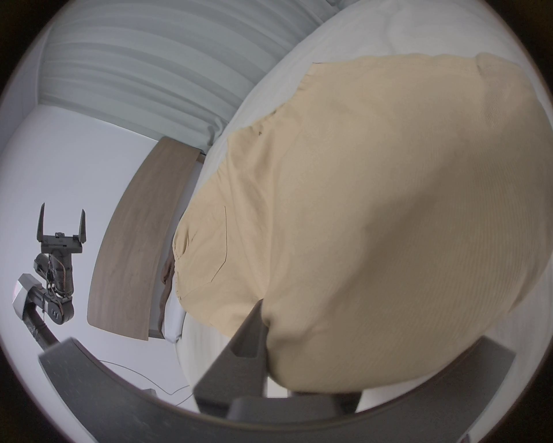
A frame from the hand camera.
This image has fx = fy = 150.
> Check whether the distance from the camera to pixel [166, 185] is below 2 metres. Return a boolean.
true
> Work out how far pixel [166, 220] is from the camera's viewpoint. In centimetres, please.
It's 86.4 centimetres away.
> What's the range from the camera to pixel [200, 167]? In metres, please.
Approximately 1.193 metres.
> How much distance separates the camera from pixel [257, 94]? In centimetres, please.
I'd say 56.1 centimetres.
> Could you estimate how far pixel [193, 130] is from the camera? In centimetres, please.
Around 103.0 centimetres.
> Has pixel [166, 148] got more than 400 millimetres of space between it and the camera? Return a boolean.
true
